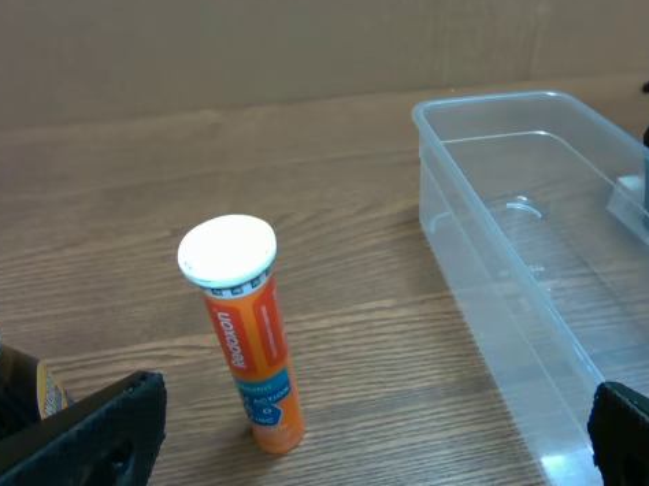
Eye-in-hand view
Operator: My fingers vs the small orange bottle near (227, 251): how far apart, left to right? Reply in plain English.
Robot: Looks like 5.1 centimeters to the left.
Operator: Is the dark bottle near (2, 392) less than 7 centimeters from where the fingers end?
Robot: No
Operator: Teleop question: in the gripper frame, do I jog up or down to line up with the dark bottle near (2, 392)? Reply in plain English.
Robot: Move the gripper down.
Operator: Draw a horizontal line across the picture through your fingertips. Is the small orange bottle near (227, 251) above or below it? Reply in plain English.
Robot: In the picture, the small orange bottle near (227, 251) is above the fingertips.
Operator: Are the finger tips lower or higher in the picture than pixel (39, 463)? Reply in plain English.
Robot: In the picture, the finger tips appear higher than pixel (39, 463).
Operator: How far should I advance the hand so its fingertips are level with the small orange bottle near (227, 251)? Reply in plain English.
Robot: Still 6.6 centimeters.
